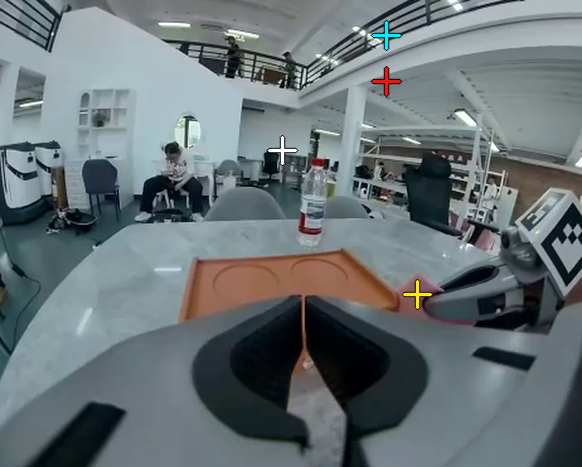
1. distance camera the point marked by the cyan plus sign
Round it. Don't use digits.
Two hundred three centimetres.
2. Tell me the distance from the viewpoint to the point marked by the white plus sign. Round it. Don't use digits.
Five hundred fifty-eight centimetres.
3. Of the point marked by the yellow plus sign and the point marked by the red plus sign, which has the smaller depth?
The point marked by the yellow plus sign.
